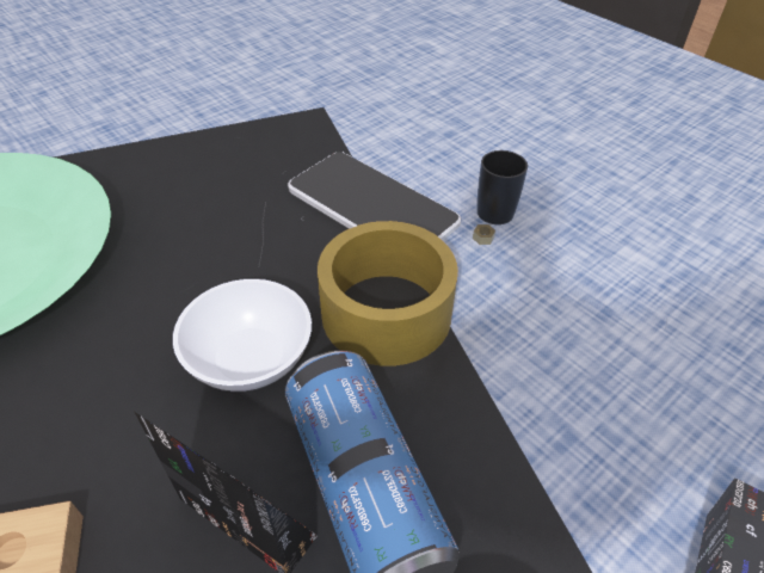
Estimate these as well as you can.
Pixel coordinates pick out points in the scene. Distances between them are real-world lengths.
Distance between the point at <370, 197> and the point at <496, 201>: 0.107m
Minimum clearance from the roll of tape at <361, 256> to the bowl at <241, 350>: 0.011m
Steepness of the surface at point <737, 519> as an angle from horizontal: 12°
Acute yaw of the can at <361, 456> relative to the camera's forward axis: 23°
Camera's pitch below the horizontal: 47°
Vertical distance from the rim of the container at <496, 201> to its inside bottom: 0.047m
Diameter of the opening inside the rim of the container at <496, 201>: 0.034m
